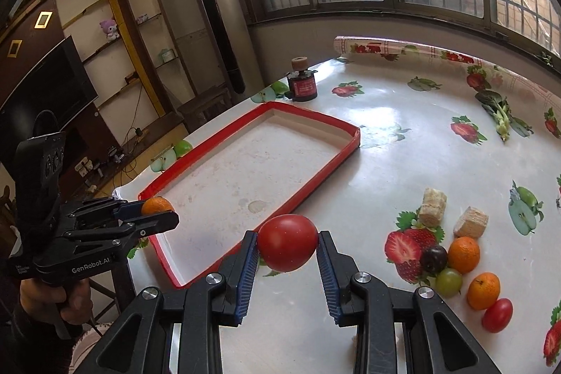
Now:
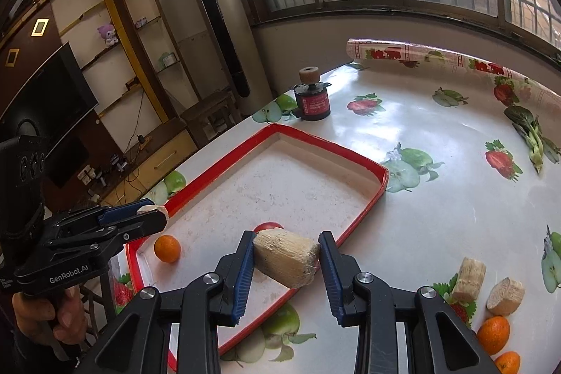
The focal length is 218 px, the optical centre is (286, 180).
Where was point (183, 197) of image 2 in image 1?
[191, 158]
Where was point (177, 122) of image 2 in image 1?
[174, 116]
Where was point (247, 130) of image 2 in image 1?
[246, 108]
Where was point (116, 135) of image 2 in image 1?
[114, 128]
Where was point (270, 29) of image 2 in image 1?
[266, 28]
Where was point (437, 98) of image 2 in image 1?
[412, 84]
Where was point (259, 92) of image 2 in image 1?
[254, 88]
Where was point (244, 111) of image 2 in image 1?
hidden
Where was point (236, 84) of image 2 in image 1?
[232, 81]
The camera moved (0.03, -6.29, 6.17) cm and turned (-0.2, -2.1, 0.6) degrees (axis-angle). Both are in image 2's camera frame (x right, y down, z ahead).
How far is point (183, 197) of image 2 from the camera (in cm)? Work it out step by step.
Same point in image 1: (191, 158)
Lens distortion: too large to triangulate
Depth by eye ≈ 28.8 cm
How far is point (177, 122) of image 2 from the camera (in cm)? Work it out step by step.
Same point in image 1: (174, 116)
Lens distortion: too large to triangulate
Depth by eye ≈ 174.7 cm
